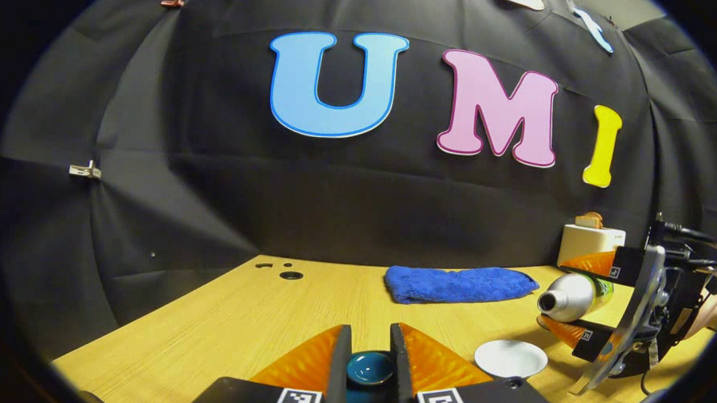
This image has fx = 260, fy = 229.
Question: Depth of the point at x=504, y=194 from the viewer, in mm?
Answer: 586 mm

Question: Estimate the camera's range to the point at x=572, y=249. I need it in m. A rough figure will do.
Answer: 0.55 m

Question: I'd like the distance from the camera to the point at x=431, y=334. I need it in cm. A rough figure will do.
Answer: 31 cm

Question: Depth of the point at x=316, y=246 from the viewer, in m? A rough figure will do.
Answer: 0.64 m

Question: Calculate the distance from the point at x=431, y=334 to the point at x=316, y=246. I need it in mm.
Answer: 405 mm

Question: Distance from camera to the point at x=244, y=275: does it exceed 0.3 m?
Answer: yes

